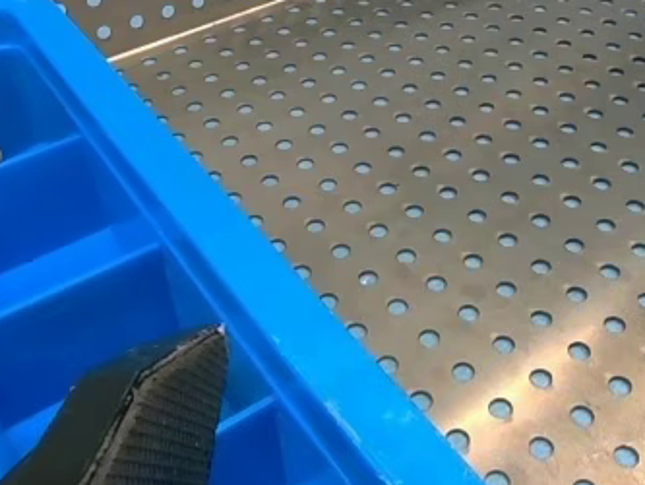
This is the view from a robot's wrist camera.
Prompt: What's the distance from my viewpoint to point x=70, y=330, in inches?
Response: 7.6 inches

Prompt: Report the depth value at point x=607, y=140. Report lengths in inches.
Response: 12.5 inches

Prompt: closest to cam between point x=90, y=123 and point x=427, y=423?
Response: Point x=427, y=423

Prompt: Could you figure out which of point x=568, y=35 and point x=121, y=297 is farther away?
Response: Point x=568, y=35

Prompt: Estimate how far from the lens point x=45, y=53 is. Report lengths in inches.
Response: 8.8 inches

